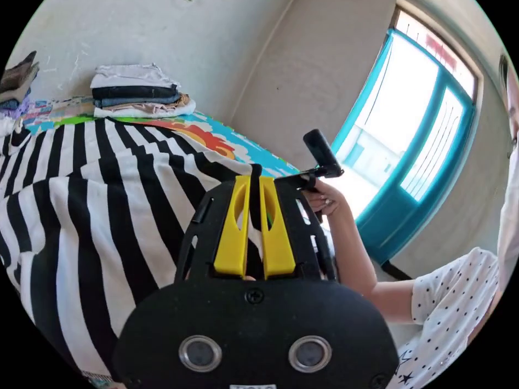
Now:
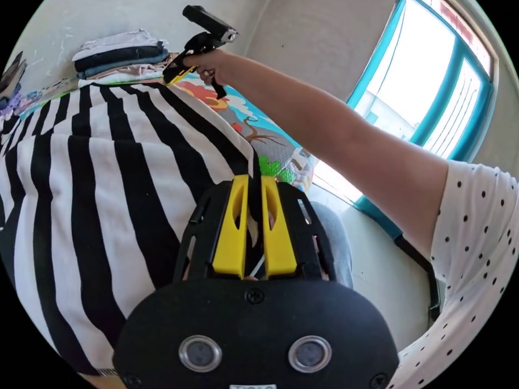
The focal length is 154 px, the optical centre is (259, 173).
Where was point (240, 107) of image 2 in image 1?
[244, 157]
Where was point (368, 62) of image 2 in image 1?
[353, 105]
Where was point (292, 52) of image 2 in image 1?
[285, 96]
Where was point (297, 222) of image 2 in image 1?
on the gripper
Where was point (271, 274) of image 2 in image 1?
on the gripper
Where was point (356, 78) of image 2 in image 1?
[342, 120]
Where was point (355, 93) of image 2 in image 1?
[341, 134]
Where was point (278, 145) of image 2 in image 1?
hidden
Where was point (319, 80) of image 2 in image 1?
[309, 122]
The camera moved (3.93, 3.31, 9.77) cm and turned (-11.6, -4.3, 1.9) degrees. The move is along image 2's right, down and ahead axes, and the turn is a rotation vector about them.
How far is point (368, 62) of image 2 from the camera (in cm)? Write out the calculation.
Match in image 1: (353, 105)
Lens distortion: too large to triangulate
Estimated depth ~ 97.0 cm
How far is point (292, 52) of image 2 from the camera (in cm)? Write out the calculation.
Match in image 1: (285, 96)
Lens distortion: too large to triangulate
Estimated depth ~ 121.8 cm
